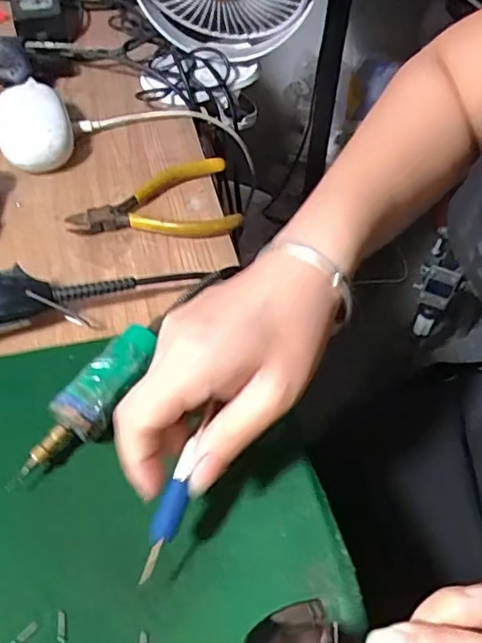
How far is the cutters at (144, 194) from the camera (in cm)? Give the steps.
Edge pixels: (64, 223), (243, 217)
Actual span ≈ 13.2 cm
Span in pixels = √((243 − 64)² + (223 − 217)²) = 179 px
Focal length ≈ 580 px
Distance = focal length × actual span ÷ span in pixels = 580 × 13.2 ÷ 179 = 42.8 cm
